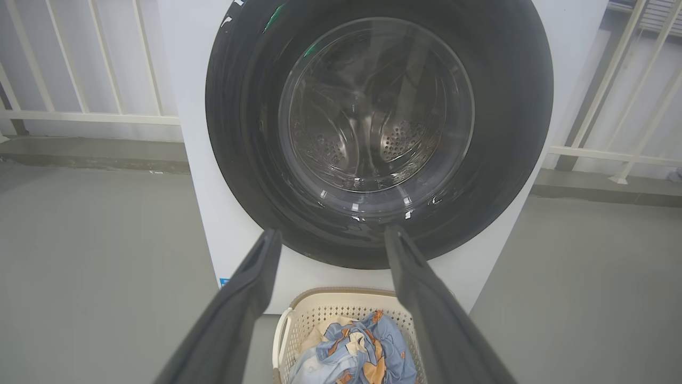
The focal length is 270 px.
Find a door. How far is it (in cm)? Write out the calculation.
Position in the image: (511, 134)
Opposite edges: (209, 134), (546, 134)
Apparent span = 546 - 209 = 337 px
Physical span ≈ 45.9 cm
Depth = focal length × physical span / apparent span = 270 × 45.9 / 337 = 36.8 cm
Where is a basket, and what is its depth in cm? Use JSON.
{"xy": [299, 320], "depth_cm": 50.5}
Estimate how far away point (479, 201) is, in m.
0.410
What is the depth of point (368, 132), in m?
0.439
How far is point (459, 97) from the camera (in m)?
0.377
